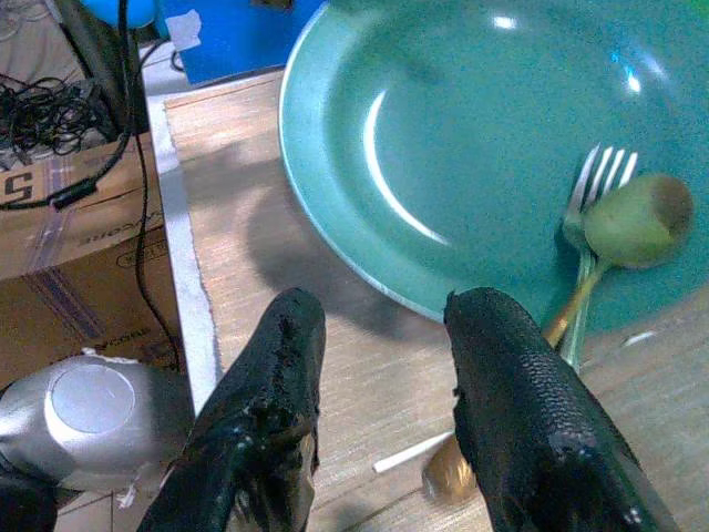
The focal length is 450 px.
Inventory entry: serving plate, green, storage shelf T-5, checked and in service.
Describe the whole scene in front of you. A large green plate sits on a light wood-grain tabletop, with a fork and a spoon lying across its edge on the right. My two black gripper fingers reach in from the bottom of the view. Off the table to the left are a cardboard box, some black cables and a silvery rounded object.
The point at (345, 188) vs the point at (147, 61): is the first one nearer the camera? yes
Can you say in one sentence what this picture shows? My two black gripper fingers are over a wooden-looking table with a green plate, on which a fork and a spoon are resting.
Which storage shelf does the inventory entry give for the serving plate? Shelf T-5
